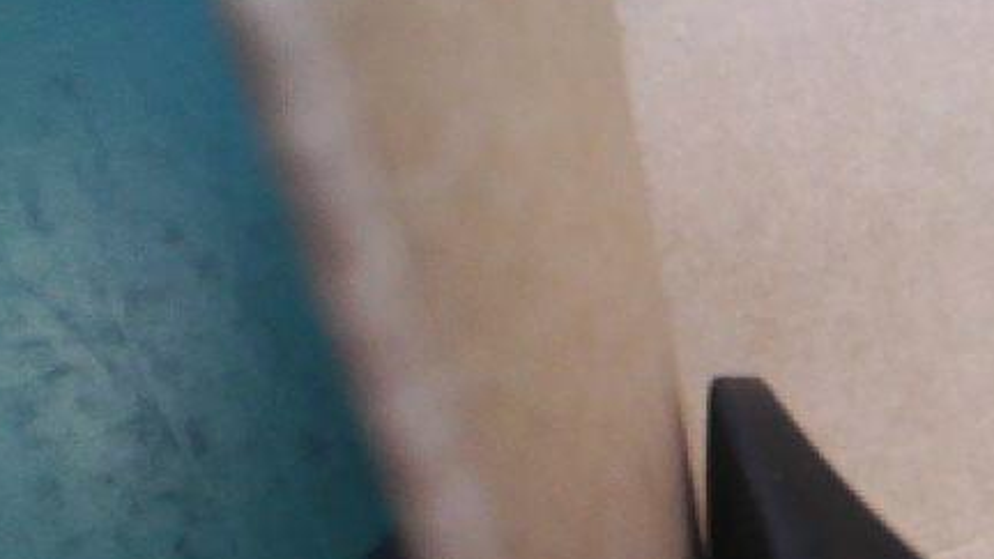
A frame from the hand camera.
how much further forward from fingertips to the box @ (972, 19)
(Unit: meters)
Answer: 0.065
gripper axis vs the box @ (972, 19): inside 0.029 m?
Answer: no
